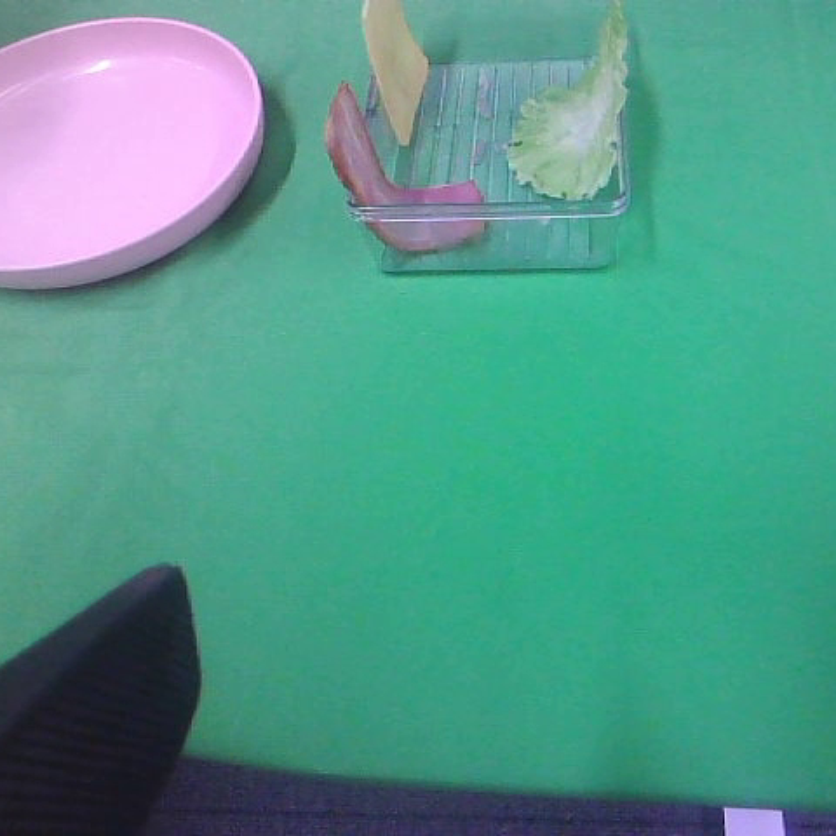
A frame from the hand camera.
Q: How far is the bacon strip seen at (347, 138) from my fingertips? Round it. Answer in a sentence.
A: The distance from the fingertips to the bacon strip seen at (347, 138) is 13 inches.
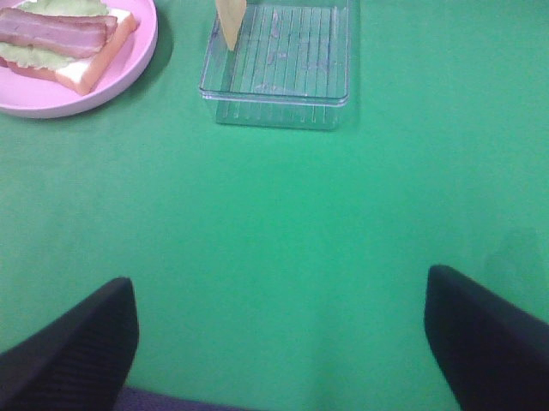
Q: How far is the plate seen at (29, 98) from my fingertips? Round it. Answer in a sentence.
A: The distance from the fingertips to the plate seen at (29, 98) is 16 inches.
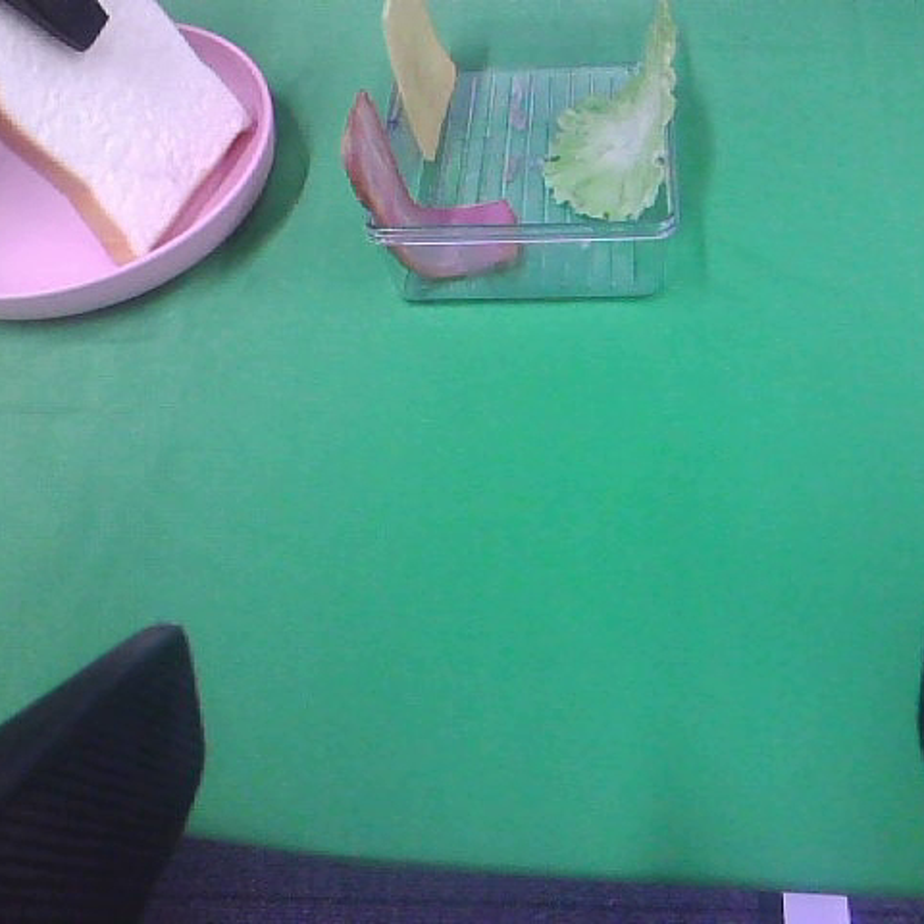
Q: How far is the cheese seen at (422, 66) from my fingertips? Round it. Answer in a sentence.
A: The distance from the fingertips to the cheese seen at (422, 66) is 17 inches.
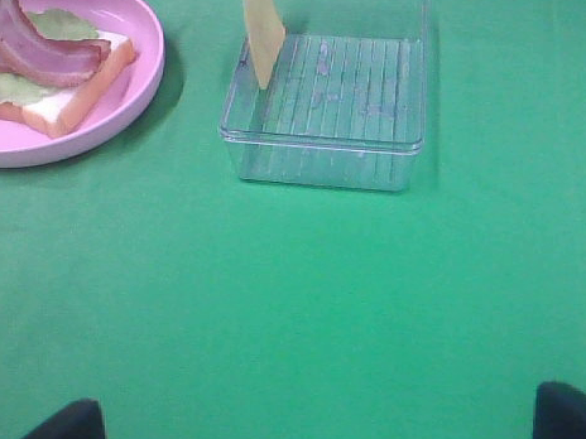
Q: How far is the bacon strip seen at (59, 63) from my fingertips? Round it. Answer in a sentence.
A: The distance from the fingertips to the bacon strip seen at (59, 63) is 17 inches.
